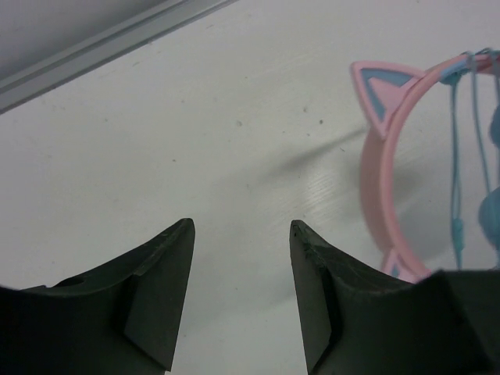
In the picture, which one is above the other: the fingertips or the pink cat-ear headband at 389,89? the pink cat-ear headband at 389,89
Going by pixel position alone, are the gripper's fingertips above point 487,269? yes
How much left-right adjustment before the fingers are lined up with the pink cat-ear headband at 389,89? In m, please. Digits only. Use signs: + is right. 0.094
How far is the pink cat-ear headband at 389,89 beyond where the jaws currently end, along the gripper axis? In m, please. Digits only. 0.092
